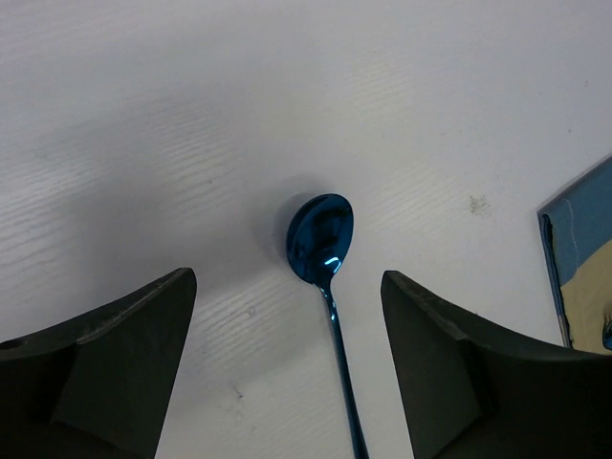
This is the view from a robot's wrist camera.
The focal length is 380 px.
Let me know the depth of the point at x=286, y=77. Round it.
19 cm
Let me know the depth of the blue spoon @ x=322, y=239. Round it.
18 cm
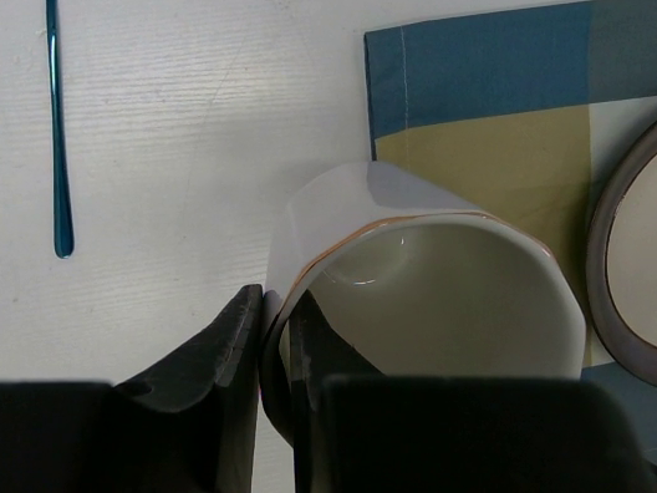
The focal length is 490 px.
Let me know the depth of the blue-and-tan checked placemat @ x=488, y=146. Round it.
32 cm
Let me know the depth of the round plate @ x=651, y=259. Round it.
36 cm
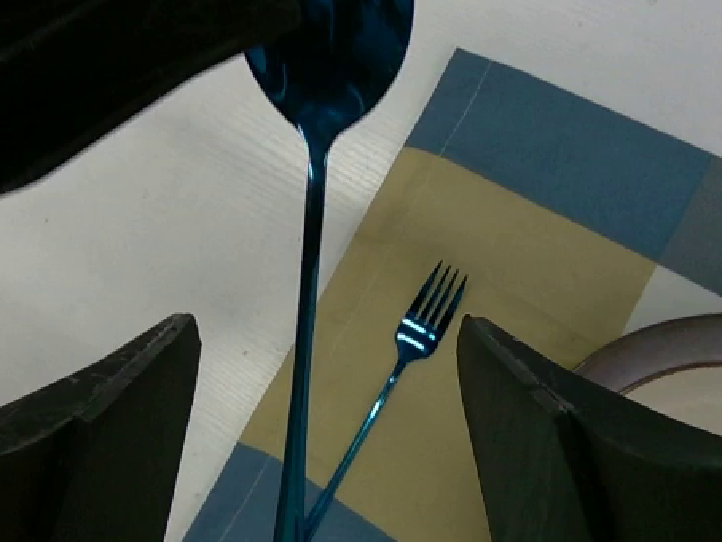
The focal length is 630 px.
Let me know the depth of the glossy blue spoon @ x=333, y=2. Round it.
13 cm
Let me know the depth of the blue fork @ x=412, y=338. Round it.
35 cm
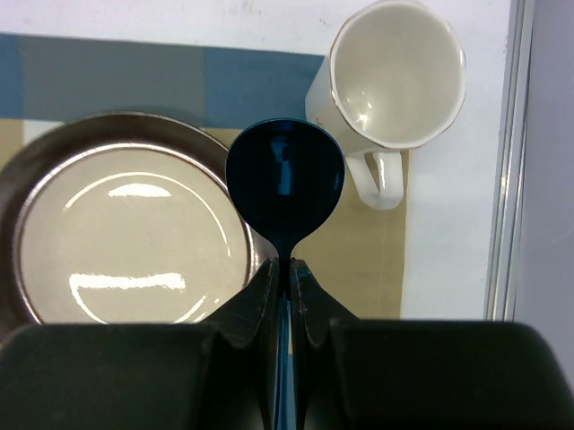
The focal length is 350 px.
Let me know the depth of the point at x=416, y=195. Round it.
32 cm
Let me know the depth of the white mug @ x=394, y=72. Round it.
23 cm
